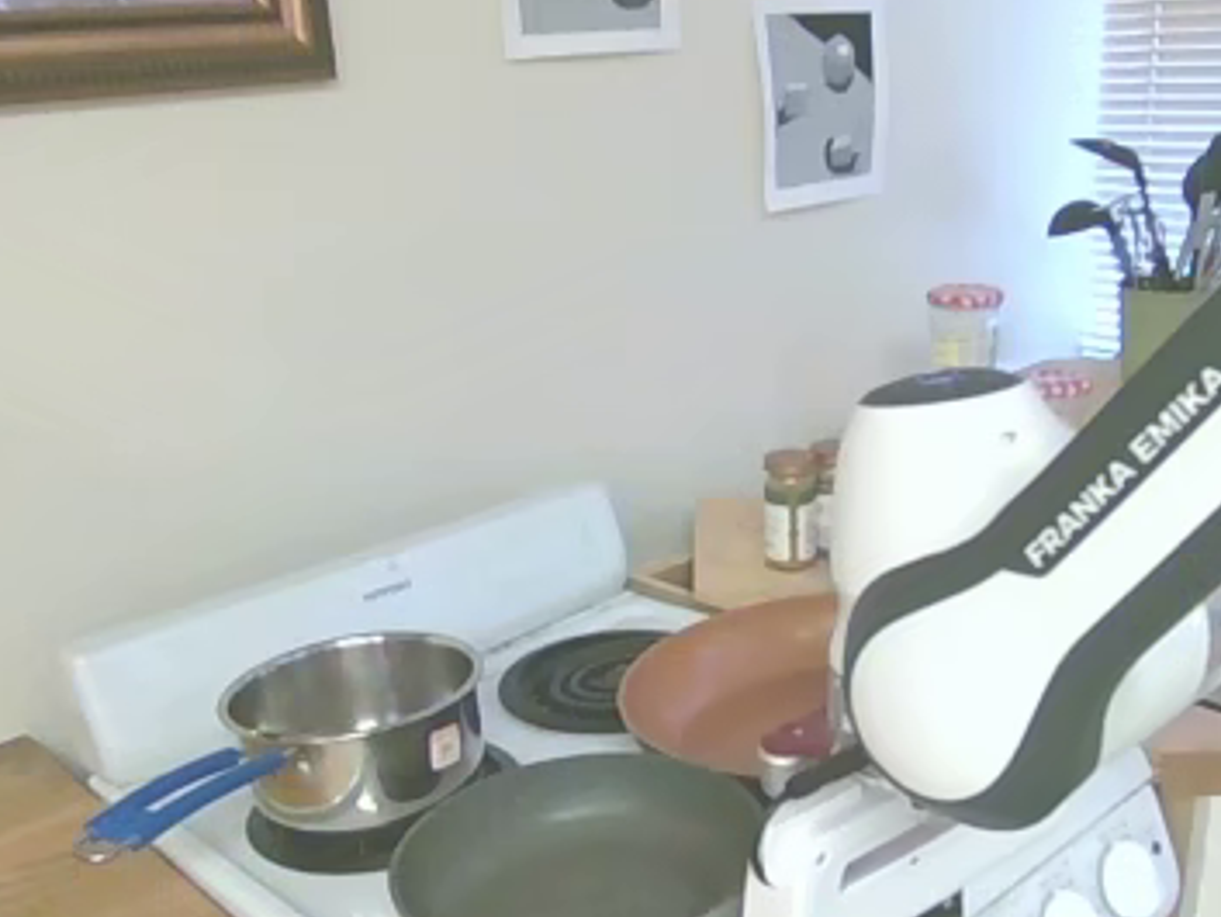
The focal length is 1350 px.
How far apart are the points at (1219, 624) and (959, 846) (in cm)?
19.6
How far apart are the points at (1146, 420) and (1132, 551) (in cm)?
3.9
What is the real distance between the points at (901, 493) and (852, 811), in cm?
14.2
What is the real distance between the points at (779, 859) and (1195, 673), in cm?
19.1
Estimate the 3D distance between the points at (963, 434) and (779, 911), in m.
0.219
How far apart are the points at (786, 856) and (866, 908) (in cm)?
5.7
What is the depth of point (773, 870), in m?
0.588
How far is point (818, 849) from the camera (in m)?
0.579
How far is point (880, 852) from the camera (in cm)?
61.1
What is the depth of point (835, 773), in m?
0.592
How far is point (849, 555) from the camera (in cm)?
57.5
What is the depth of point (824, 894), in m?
0.591
